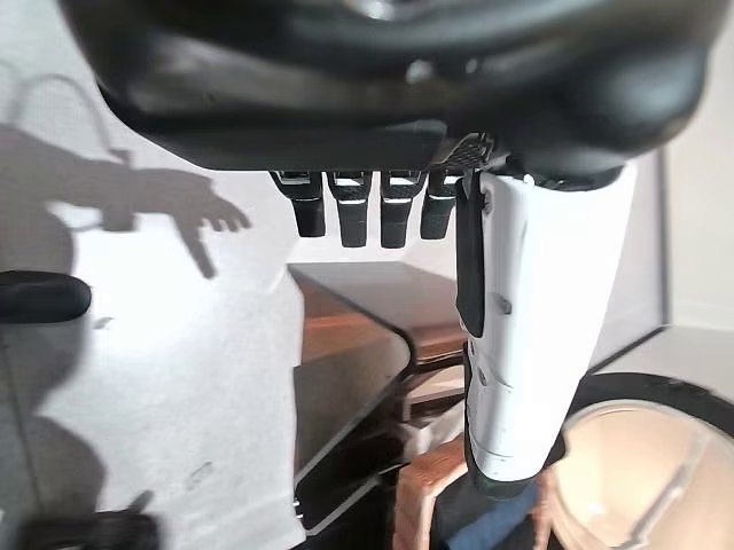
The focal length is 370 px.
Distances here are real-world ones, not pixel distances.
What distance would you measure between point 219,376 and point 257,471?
0.608 feet

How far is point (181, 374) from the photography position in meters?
0.55

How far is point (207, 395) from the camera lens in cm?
57.2

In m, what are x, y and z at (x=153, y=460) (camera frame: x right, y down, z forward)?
(-0.326, 0.280, 0.538)

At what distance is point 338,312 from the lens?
68.8 cm

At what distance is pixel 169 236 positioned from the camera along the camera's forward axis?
1.746 feet

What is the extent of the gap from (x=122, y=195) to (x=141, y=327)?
0.600ft

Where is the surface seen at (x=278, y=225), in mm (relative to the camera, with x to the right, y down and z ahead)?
(-166, -72, 620)

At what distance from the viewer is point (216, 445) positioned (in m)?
0.58

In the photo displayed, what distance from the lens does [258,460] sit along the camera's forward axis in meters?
0.62

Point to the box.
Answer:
(367, 311)

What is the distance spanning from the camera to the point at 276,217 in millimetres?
618

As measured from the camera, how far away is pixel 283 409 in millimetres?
643

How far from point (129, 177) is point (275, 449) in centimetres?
48.7

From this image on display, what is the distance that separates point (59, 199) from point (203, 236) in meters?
0.17
